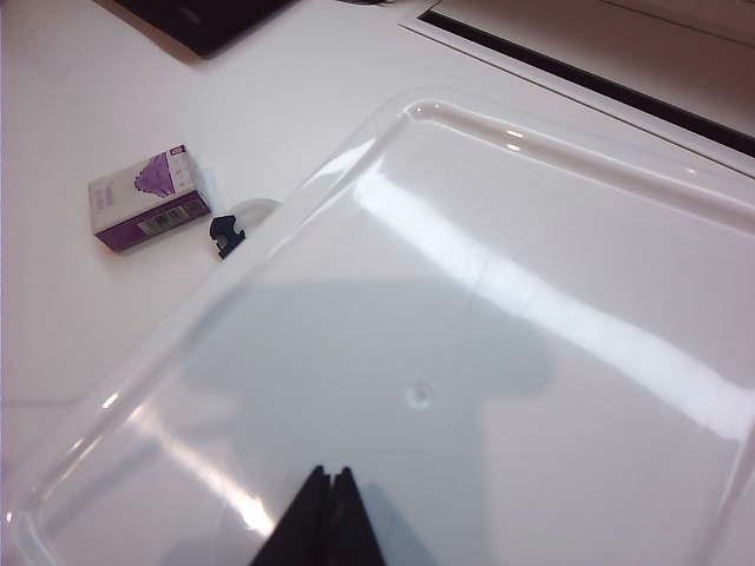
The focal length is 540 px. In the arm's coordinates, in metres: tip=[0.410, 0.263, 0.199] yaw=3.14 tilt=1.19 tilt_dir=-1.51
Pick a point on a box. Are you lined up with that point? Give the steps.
Box: pixel (149, 198)
Going straight down, the gripper lands: below the image
Offset right in the image ≈ -0.176 m
Offset up in the image ≈ 0.228 m
Image right, in the arm's axes = (cos(yaw), sin(yaw)) = (cos(3.14), sin(3.14)) = (-1.000, 0.002)
Image up, in the arm's axes = (-sin(yaw), cos(yaw)) = (-0.002, -1.000)
Move = offset right · image right + offset up · image up = -0.176 · (-1.000, 0.002) + 0.228 · (-0.002, -1.000) = (0.176, -0.228) m
New position = tip + move = (0.410, 0.263) + (0.176, -0.228) = (0.586, 0.035) m
Length of the move = √(0.176² + (-0.228)²) = 0.288 m
Lined up (within 0.02 m)? 0.288 ≥ 0.02, so no
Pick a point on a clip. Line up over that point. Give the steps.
Clip: pixel (225, 231)
Going straight down, the gripper lands: below the image
Offset right in the image ≈ -0.121 m
Offset up in the image ≈ 0.201 m
Image right, in the arm's axes = (cos(yaw), sin(yaw)) = (cos(3.14), sin(3.14)) = (-1.000, 0.002)
Image up, in the arm's axes = (-sin(yaw), cos(yaw)) = (-0.002, -1.000)
Move = offset right · image right + offset up · image up = -0.121 · (-1.000, 0.002) + 0.201 · (-0.002, -1.000) = (0.121, -0.201) m
New position = tip + move = (0.410, 0.263) + (0.121, -0.201) = (0.531, 0.062) m
Length of the move = √(0.121² + (-0.201)²) = 0.235 m
Already lined up (within 0.02 m)? 0.235 ≥ 0.02, so no
